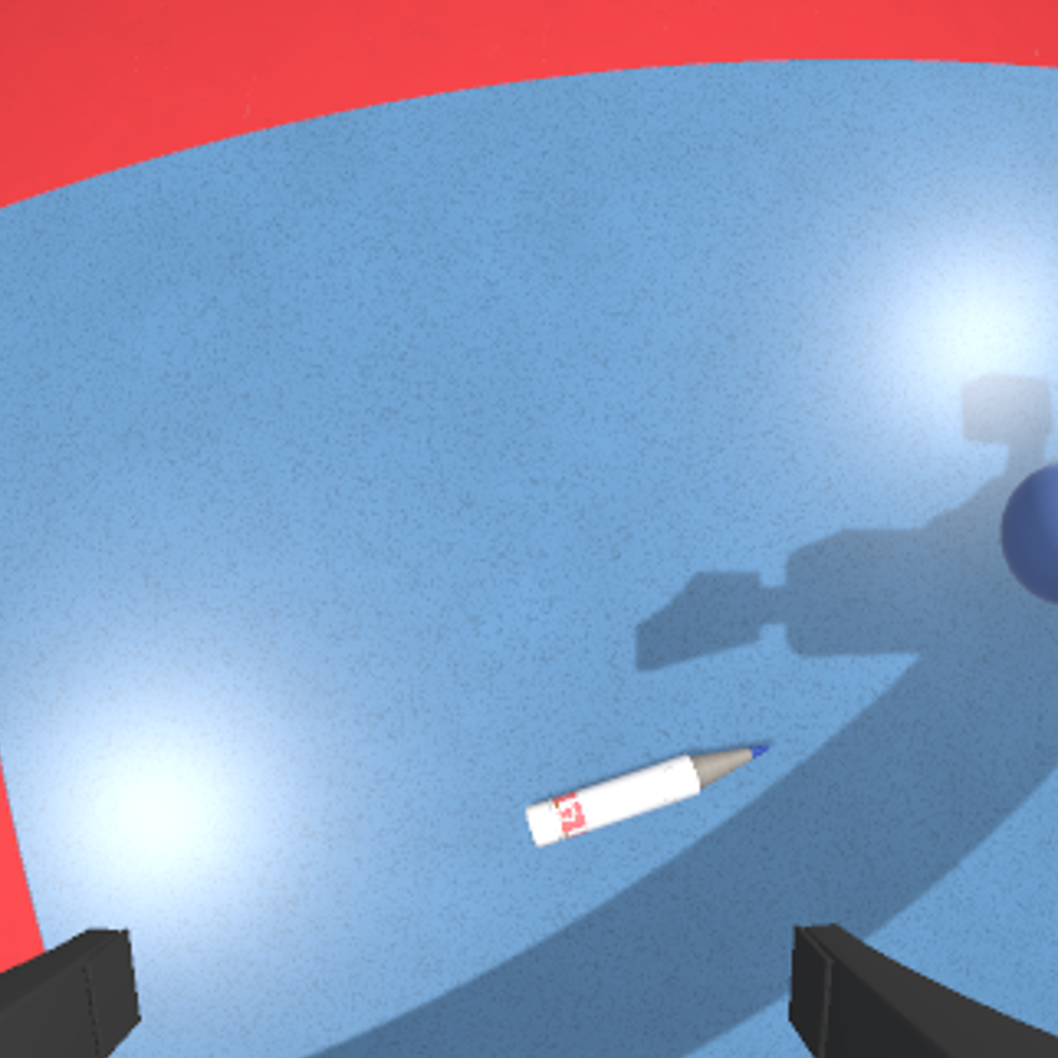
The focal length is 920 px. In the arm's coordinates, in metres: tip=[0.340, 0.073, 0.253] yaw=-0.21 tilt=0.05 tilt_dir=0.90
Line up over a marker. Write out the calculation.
Marker: at (632, 793)
Spot straight below the gripper: (477, 778)
Gap right in the picture ≈ 0.066 m
Gap up in the picture ≈ -0.005 m
Picture right, in the arm's axes = (cos(yaw), sin(yaw)) = (cos(-0.21), sin(-0.21)) = (0.978, -0.208)
Picture up, in the arm's axes = (-sin(yaw), cos(yaw)) = (0.208, 0.978)
Move = gap right · picture right + gap up · picture up = 0.066 · (0.978, -0.208) + (-0.005) · (0.208, 0.978) = (0.064, -0.019) m
Target = tip + move = (0.340, 0.073) + (0.064, -0.019) = (0.404, 0.054) m
Length of the move = √(0.064² + (-0.019)²) = 0.067 m
Lined up to begin with (within 0.02 m)? 0.067 ≥ 0.02, so no
